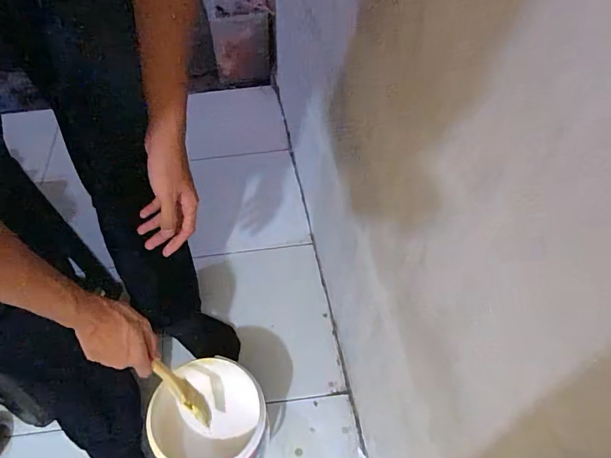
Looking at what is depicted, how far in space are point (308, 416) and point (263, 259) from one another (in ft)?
1.321

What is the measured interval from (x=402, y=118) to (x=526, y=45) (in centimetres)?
19.9

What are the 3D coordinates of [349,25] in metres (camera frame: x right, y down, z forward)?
(0.064, -0.309, 0.676)

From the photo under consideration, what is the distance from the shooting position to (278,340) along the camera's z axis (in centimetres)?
94.3

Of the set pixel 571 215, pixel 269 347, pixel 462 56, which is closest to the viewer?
pixel 571 215

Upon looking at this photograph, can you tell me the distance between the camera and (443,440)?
1.491 ft

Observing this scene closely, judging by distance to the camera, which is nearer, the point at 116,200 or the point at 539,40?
the point at 539,40

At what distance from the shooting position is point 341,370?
90.0 cm

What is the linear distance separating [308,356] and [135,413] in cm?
37.5

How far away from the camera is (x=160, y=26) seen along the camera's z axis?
0.471m

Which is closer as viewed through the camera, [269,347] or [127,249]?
[127,249]

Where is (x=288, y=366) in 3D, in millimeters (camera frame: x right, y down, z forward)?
(-38, 299, 903)

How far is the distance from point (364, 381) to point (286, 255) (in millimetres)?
418

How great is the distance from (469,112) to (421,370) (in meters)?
0.289

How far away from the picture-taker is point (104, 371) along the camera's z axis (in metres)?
0.765

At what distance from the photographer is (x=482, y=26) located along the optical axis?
33.7 cm

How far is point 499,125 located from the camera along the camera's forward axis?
32.8 centimetres

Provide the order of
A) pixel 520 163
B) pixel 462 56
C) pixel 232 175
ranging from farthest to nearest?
pixel 232 175, pixel 462 56, pixel 520 163

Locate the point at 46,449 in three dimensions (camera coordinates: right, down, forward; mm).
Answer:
(-522, 445, 774)

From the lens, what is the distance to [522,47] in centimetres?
29.8

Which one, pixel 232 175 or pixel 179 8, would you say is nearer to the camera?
pixel 179 8

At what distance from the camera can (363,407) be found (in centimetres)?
79.7

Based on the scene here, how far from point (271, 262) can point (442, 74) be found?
2.445 feet
